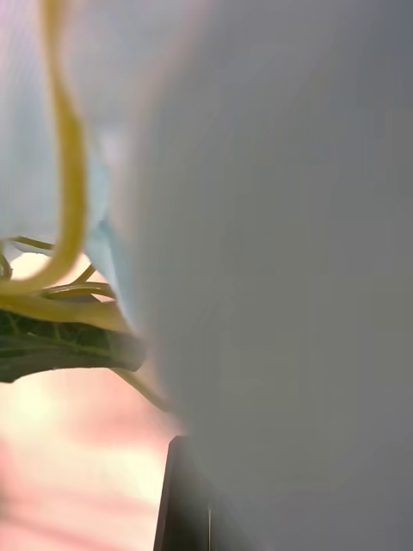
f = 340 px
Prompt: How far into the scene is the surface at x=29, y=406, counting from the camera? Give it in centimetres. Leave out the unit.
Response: 18.1

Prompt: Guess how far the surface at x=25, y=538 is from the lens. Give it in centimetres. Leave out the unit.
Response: 19.2

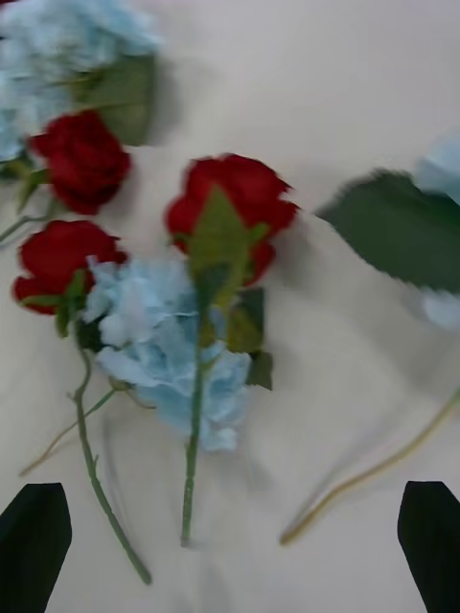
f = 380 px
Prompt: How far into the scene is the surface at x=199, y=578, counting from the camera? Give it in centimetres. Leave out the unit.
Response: 28.7

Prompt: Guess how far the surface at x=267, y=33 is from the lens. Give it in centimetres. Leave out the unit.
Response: 32.3

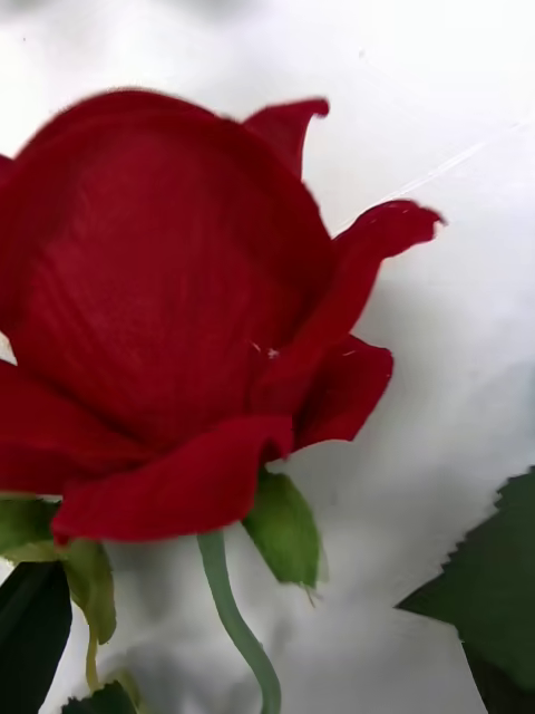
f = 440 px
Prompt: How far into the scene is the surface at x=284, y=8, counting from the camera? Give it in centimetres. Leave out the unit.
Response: 12.6

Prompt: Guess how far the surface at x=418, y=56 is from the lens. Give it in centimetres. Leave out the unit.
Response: 12.4

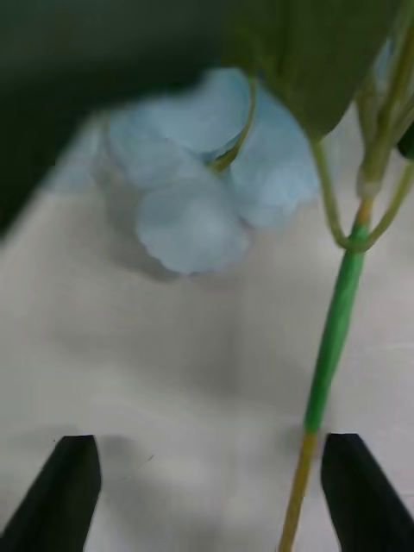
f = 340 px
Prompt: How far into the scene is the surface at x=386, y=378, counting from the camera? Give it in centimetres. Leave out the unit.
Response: 10.5

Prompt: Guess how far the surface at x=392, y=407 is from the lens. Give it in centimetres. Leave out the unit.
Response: 10.5

